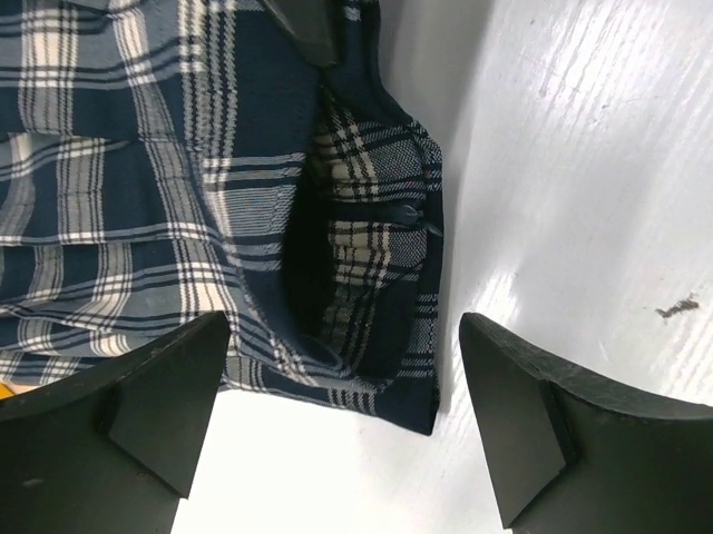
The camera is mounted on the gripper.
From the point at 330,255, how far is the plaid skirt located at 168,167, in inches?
4 inches
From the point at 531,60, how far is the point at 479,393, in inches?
5 inches
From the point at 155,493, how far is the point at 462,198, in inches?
6 inches
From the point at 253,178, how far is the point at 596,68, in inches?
5 inches
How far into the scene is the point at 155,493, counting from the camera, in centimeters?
10 centimeters
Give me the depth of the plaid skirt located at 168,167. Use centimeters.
21 centimeters
